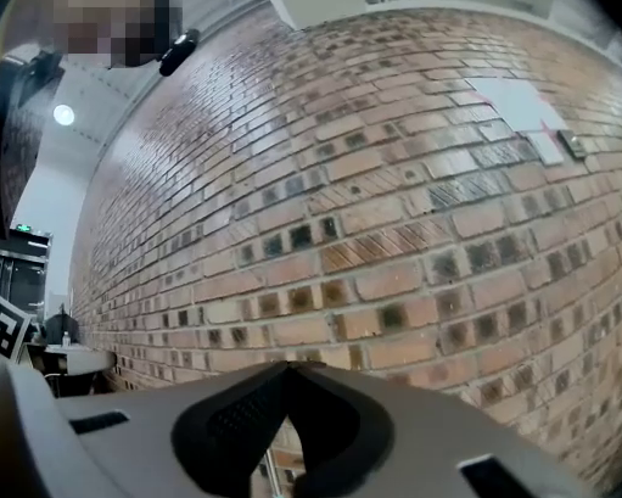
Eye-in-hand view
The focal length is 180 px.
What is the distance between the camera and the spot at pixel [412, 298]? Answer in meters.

0.28 meters.

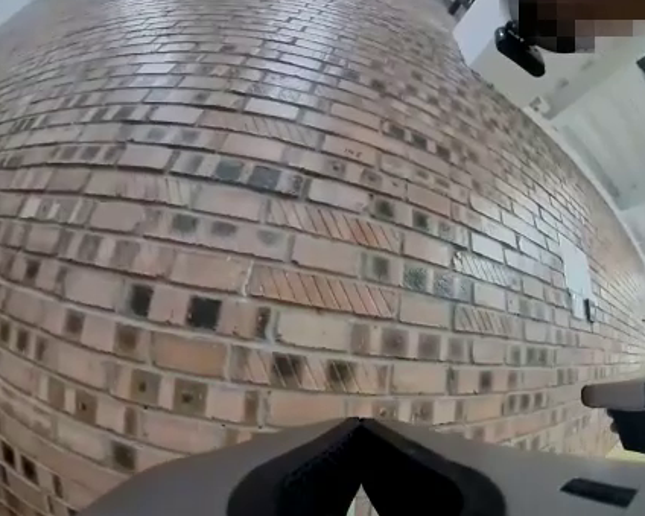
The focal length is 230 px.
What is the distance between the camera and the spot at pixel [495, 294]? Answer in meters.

0.42 meters.

